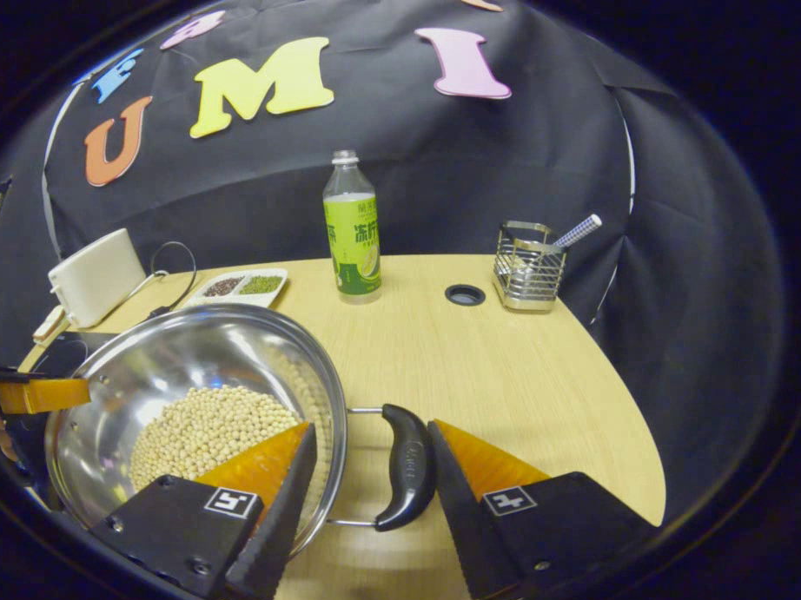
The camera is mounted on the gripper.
- How far is it from the green bottle at (350, 192) over to the dark curved handle at (412, 467) in cm?
= 29.9
- How much is the width of the green bottle at (350, 192) in cm?
= 5.9
- Between the dark curved handle at (412, 467) and the green bottle at (350, 192), which is further from where the shot was taken?
= green bottle
